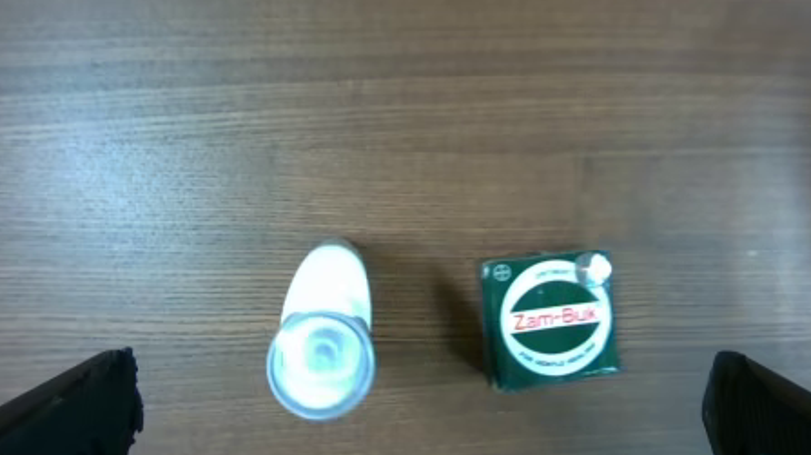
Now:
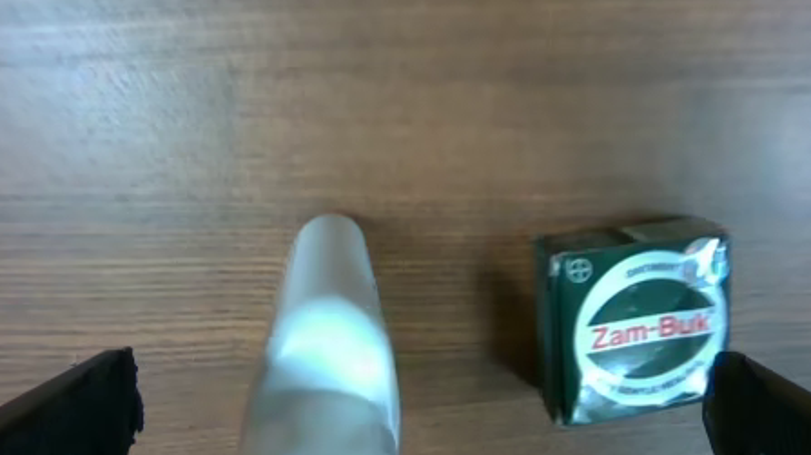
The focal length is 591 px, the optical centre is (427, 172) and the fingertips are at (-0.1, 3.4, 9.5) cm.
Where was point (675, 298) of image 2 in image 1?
[572, 294]
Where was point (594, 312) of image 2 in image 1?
[513, 303]
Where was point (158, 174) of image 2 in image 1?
[222, 212]
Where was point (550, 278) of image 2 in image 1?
[483, 279]
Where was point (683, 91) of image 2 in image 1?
[575, 159]
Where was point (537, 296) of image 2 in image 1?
[479, 300]
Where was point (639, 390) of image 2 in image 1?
[551, 363]
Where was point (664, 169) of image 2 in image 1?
[567, 212]
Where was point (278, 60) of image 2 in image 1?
[304, 139]
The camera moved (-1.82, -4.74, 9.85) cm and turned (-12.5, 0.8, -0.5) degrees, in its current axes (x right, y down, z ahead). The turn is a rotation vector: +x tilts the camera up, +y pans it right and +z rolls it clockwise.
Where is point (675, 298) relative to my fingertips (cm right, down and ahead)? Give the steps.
Match in image 1: (572, 294)
Lens distortion: small
With the camera's turn undone = (572, 294) rotated by (12.5, -0.8, 0.5) degrees = (560, 164)
Parallax in y = 164 - 298 = -134 px
Pixels from centre = 164 - 172 = -8 px
Depth = (focal length × move down - pixels from centre × move ahead) / parallax = (591 × (-4.74) - (-8) × 9.85) / (-134) = (-2801.34 - (-78.8)) / (-134) = -2722.54 / (-134) = 20.3 cm
Right of the camera = (x - centre x) × depth / focal length = (675 - 427) × 20.3 / 591 = 8.5 cm
Down from the camera = (y - centre y) × depth / focal length = (298 - 172) × 20.3 / 591 = 4.3 cm
Offset = (right, down, depth) - fingertips = (8.5, 4.3, 20.3) - (-0.1, 3.4, 9.5) = (8.6, 0.9, 10.8) cm
If I closed now, would that point be between the fingertips? no
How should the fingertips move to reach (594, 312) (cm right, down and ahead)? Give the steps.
Match in image 1: (513, 303)
Lens distortion: small
With the camera's turn undone = (513, 303) rotated by (12.5, -0.8, 0.5) degrees = (502, 173)
Parallax in y = 173 - 312 = -139 px
Pixels from centre = 173 - 172 = 1 px
Depth = (focal length × move down - pixels from centre × move ahead) / parallax = (591 × (-4.74) - 1 × 9.85) / (-139) = (-2801.34 - 9.85) / (-139) = -2811.19 / (-139) = 20.2 cm
Right of the camera = (x - centre x) × depth / focal length = (594 - 427) × 20.2 / 591 = 5.7 cm
Down from the camera = (y - centre y) × depth / focal length = (312 - 172) × 20.2 / 591 = 4.8 cm
Offset = (right, down, depth) - fingertips = (5.7, 4.8, 20.2) - (-0.1, 3.4, 9.5) = (5.8, 1.4, 10.7) cm
If I closed now, would that point be between the fingertips? no
